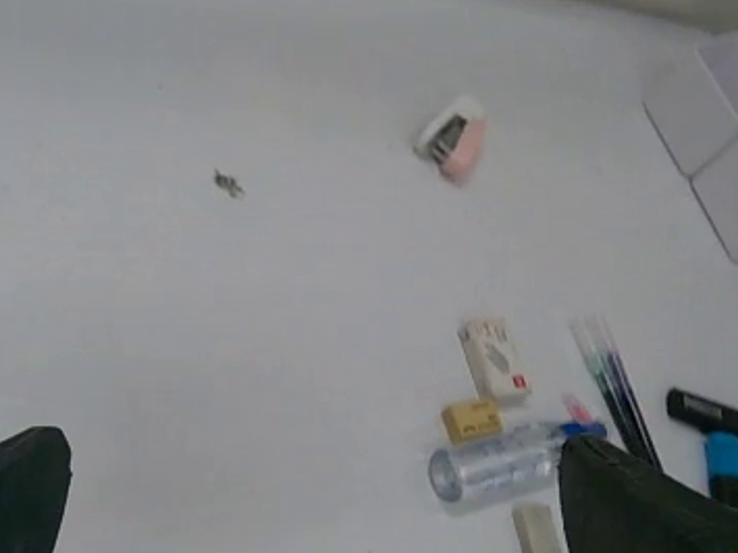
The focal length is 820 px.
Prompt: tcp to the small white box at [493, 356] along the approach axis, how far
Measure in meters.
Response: 0.25 m forward.

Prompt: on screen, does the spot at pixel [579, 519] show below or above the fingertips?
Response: The spot at pixel [579, 519] appears below the fingertips in the photo.

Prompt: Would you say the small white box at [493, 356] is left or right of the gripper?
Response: Going by the photo, right.

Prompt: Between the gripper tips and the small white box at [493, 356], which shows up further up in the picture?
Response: The small white box at [493, 356] is further up in the picture.

